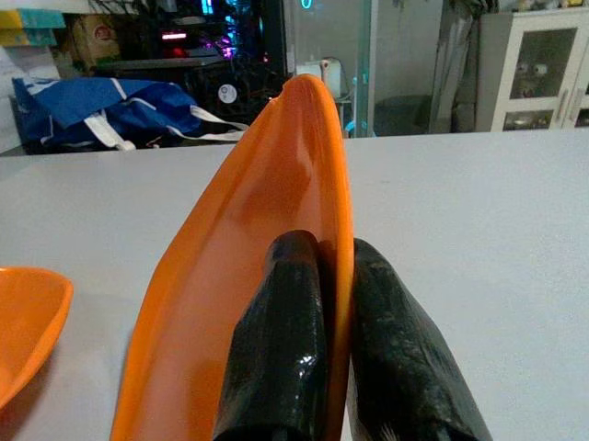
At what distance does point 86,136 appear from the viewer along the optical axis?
797 millimetres

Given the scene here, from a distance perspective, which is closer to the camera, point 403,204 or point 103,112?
point 403,204

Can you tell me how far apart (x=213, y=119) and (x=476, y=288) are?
0.70 metres

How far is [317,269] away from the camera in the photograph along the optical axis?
2.96 inches

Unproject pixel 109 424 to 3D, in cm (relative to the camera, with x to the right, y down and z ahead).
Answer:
(-10.8, 12.3, 21.5)

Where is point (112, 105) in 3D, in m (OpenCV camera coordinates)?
(-0.392, -0.241, 0.795)

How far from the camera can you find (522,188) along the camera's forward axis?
0.46 meters

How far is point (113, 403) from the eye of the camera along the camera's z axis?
0.23 meters

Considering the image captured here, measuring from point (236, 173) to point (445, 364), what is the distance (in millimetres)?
147

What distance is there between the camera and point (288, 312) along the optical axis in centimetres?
6.3

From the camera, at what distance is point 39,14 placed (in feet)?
2.71

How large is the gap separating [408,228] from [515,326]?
0.15 metres

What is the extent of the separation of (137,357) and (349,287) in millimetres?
202

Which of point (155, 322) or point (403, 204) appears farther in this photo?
point (403, 204)

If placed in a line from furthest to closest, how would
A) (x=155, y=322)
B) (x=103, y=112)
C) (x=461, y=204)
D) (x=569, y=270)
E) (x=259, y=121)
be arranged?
(x=103, y=112) > (x=461, y=204) > (x=569, y=270) > (x=155, y=322) > (x=259, y=121)

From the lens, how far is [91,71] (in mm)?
1063

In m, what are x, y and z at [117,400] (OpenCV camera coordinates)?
(-0.110, 0.116, 0.229)

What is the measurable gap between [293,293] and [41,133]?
961mm

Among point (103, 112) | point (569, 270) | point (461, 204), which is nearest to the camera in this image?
point (569, 270)

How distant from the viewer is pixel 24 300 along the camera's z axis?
0.26 metres

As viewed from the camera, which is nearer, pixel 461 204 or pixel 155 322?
pixel 155 322

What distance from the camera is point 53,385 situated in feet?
0.79

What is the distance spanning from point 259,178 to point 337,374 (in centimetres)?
11.2
